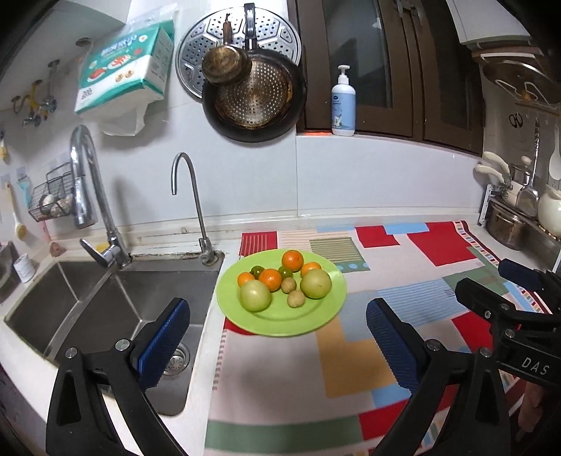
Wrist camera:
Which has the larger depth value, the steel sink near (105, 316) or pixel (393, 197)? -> pixel (393, 197)
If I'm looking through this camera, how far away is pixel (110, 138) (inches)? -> about 16.3 in
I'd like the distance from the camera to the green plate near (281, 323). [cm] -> about 29.6 cm
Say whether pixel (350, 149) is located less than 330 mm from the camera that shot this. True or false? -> false
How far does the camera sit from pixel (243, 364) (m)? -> about 0.240 m
